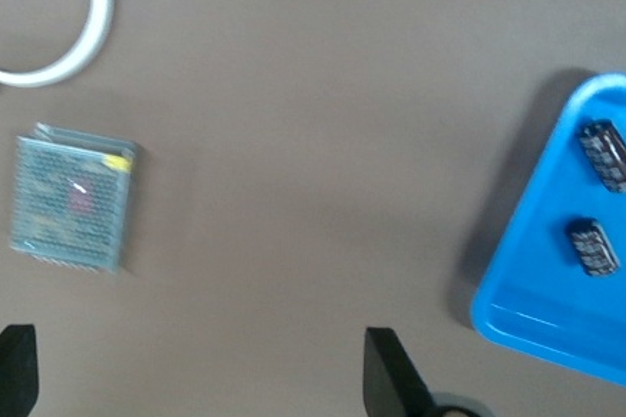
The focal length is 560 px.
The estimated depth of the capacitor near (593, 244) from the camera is 49 centimeters.
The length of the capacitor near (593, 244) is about 6 centimeters.
